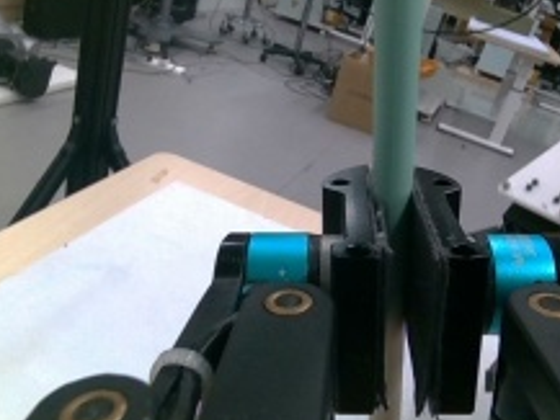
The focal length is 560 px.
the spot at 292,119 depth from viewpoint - 298 cm
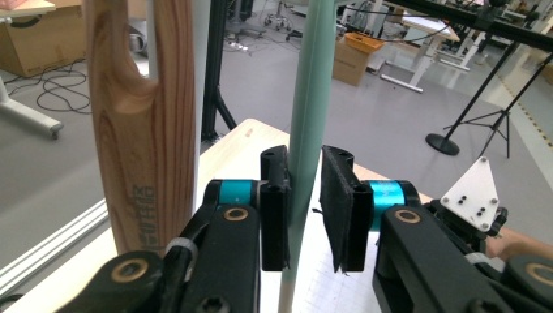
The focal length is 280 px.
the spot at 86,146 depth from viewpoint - 147 cm
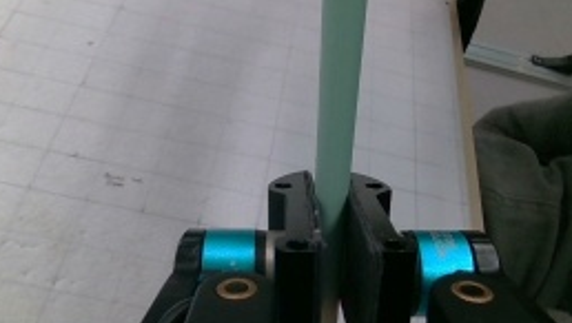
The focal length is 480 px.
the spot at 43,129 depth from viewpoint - 21 cm
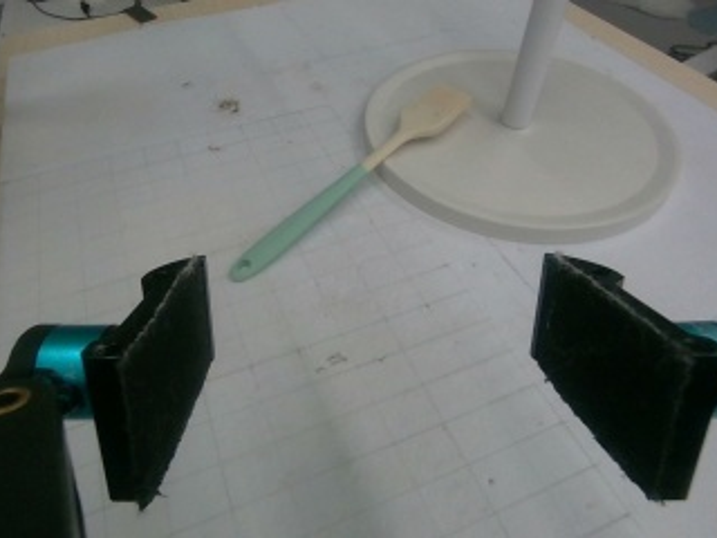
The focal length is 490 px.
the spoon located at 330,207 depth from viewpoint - 29 cm
